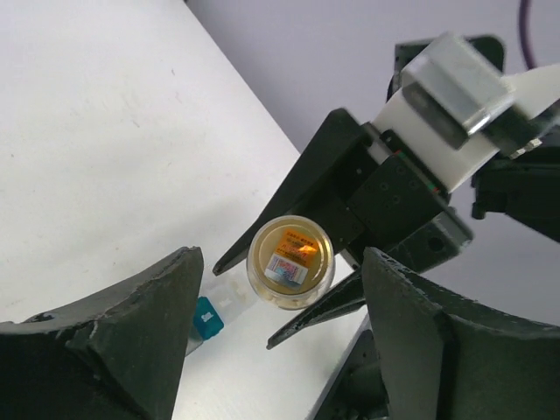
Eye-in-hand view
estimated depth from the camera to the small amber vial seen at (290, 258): 16 cm
